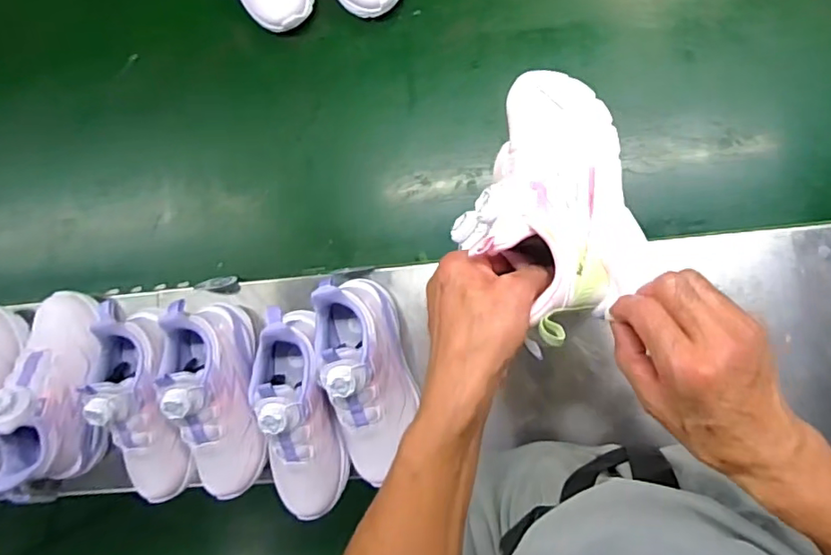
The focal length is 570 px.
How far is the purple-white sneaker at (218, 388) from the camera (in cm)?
61.3
